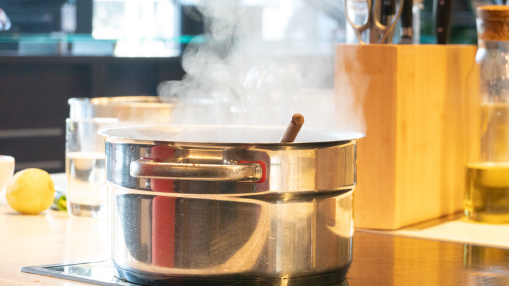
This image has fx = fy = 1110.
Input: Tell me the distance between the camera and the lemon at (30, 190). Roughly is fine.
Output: 144cm
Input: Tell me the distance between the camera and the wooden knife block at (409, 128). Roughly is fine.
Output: 138cm
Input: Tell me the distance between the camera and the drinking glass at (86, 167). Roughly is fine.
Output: 139cm
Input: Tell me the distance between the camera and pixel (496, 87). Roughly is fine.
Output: 141cm
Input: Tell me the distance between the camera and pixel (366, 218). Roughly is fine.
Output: 138cm
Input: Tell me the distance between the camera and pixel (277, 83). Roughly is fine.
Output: 192cm
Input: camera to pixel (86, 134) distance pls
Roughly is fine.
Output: 140cm
